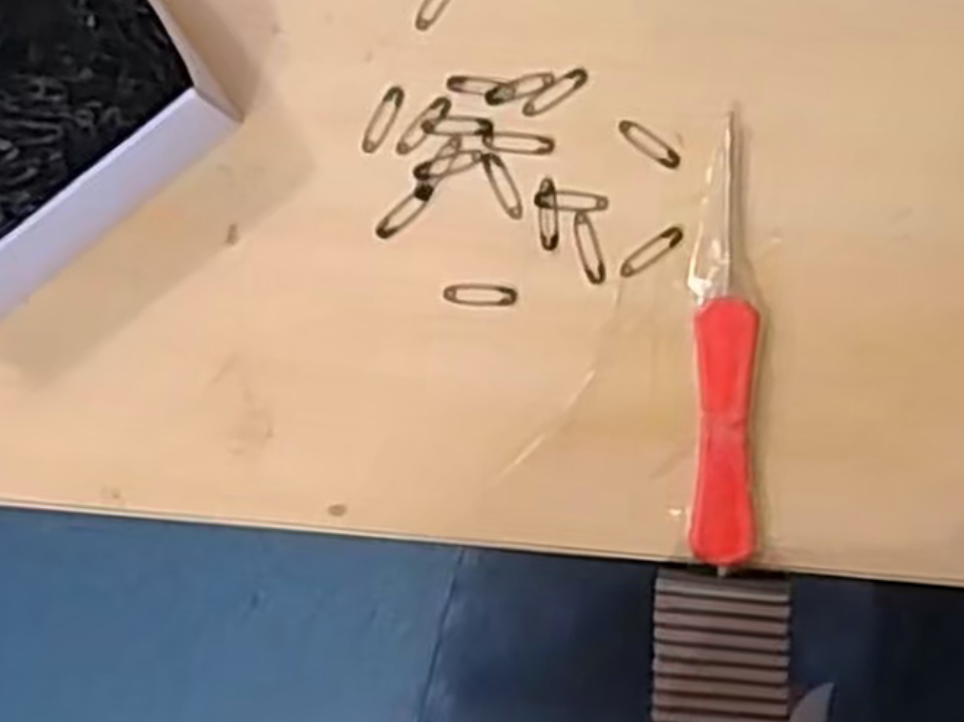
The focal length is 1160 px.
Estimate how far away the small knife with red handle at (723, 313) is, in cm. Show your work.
Edge pixels: (726, 117), (726, 572)
True size ≈ 11.4 cm
Apparent size = 572 - 117 = 455 px
Distance = focal length × true size / apparent size = 1160 × 11.4 / 455 = 29.1 cm
